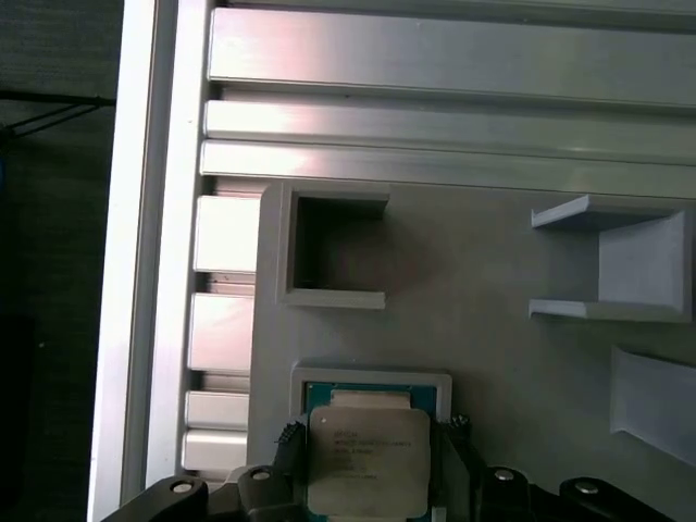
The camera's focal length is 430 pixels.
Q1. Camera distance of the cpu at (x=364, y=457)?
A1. 0.150 m

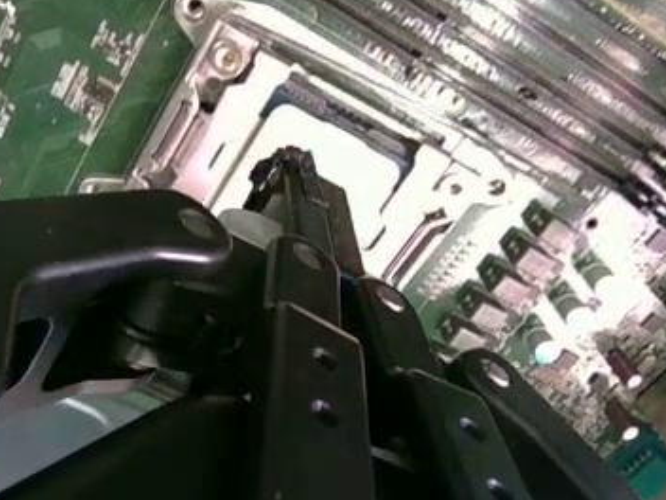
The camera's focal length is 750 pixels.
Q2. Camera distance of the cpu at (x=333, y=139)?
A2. 0.193 m

